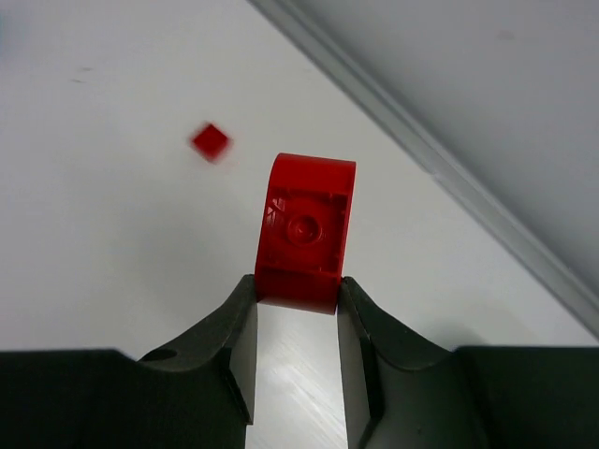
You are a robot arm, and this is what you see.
1. I'd like to know which is nearer the camera: the metal rail at (421, 150) or the spot at (121, 423).
Options: the metal rail at (421, 150) | the spot at (121, 423)
the spot at (121, 423)
2. I'd like to know which is nearer the camera: the spot at (373, 399) or the spot at (312, 22).
Options: the spot at (312, 22) | the spot at (373, 399)
the spot at (373, 399)
3. Based on this photo, what's the distance between the spot at (136, 283) and the metal rail at (421, 150)?
Options: 25.9 centimeters | 12.0 centimeters | 17.7 centimeters | 38.0 centimeters
38.0 centimeters
